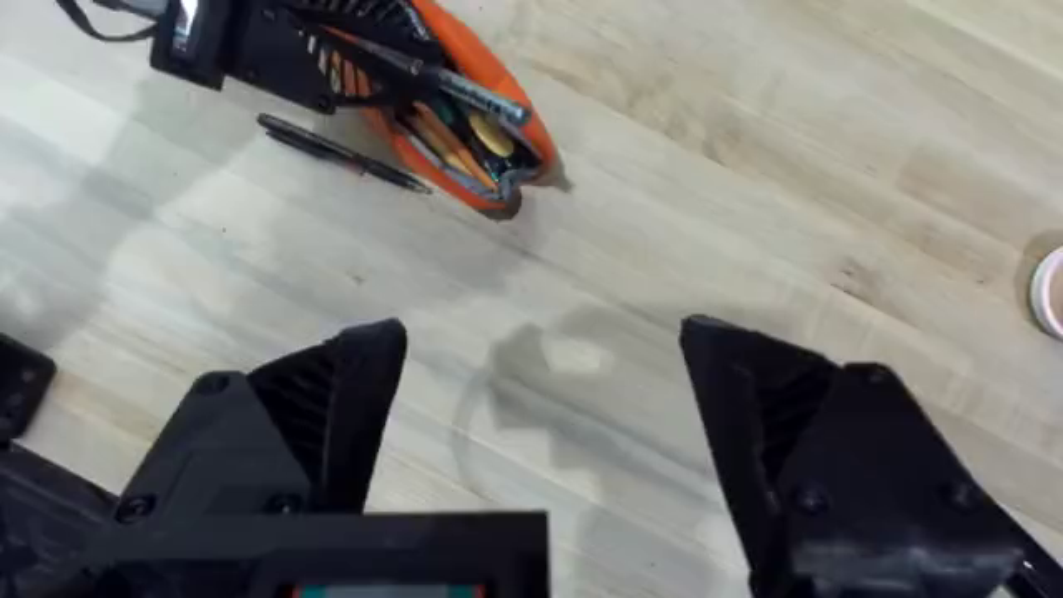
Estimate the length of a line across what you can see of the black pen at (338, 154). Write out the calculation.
True size ≈ 14.5 cm
Edges: (258, 121), (430, 192)
Size in pixels = √((430 − 258)² + (192 − 121)²) = 186 px
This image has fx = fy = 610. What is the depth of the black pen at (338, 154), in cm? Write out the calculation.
Distance from the camera = focal length × true size ÷ size in pixels = 610 × 14.5 ÷ 186 = 47.6 cm
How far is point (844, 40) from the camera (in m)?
0.480
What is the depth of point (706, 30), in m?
0.481
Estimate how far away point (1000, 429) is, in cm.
47.3
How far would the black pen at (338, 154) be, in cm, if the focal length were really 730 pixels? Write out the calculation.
Distance from the camera = focal length × true size ÷ size in pixels = 730 × 14.5 ÷ 186 = 56.9 cm
